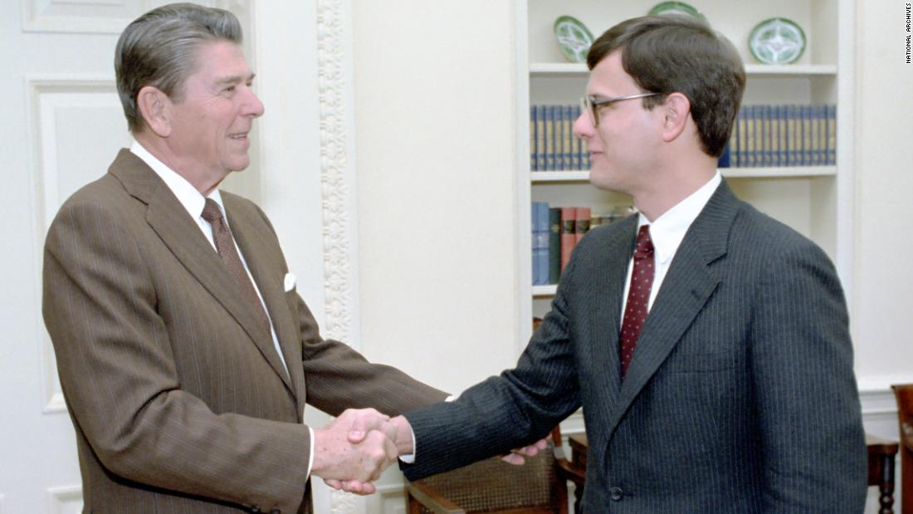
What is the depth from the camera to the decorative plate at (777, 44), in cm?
418.0
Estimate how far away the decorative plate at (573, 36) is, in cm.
394.3
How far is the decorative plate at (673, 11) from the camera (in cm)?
402.7
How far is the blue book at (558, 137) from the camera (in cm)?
383.2
